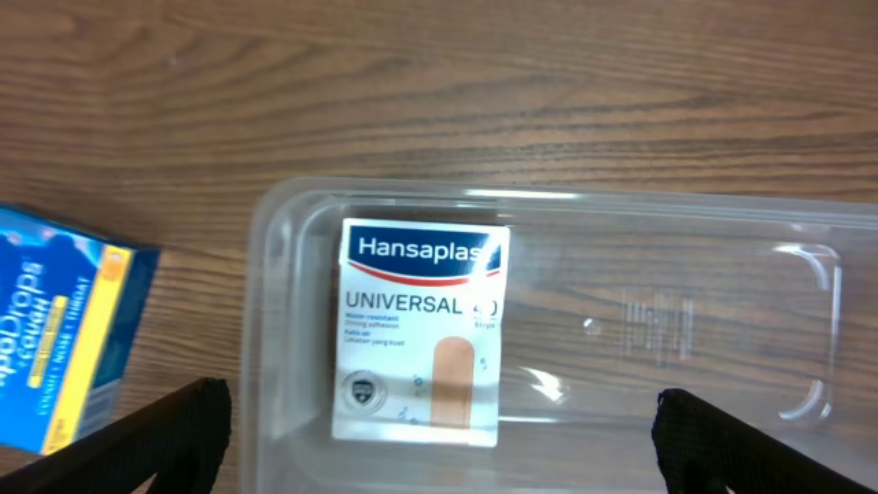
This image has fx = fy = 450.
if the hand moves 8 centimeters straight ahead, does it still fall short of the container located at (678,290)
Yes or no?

yes

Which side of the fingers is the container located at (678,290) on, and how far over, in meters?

I'd say 0.140 meters to the right.

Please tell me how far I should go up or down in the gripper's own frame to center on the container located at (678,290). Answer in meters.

You'd move 0.065 meters down.

